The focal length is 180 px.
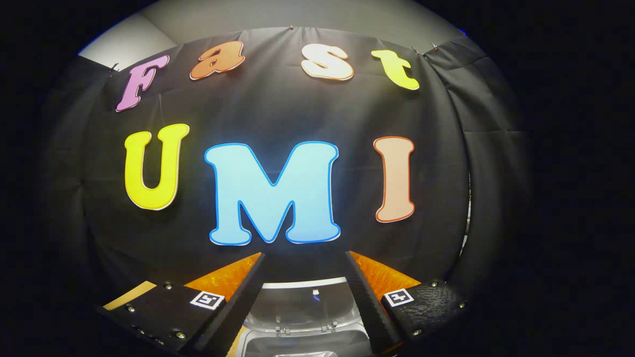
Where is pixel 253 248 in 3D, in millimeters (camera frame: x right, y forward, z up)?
(-163, 389, -205)

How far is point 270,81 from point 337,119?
23.8cm

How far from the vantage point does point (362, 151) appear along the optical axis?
45.6 cm

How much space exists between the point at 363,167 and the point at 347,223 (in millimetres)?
176

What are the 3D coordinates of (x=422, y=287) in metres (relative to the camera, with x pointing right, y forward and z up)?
(0.063, 0.066, -0.070)

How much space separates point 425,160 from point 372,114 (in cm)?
25.5

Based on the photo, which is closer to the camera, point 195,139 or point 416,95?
point 195,139

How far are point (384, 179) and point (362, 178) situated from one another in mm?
73

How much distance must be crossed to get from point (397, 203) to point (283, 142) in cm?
38.0

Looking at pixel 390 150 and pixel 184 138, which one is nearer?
pixel 184 138

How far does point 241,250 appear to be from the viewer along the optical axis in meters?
0.38

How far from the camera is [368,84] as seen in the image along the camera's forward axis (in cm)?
47.6

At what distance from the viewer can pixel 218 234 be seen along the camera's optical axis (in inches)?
14.55

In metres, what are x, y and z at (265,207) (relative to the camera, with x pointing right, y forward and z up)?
(-0.123, 0.393, -0.078)

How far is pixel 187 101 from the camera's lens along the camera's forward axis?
36.0 centimetres

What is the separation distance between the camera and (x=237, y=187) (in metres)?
0.38

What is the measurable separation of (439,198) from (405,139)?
28.0 centimetres

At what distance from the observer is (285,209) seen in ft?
1.31

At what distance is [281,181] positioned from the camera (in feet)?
1.32

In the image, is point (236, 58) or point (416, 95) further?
point (416, 95)

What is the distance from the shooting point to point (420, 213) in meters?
0.50
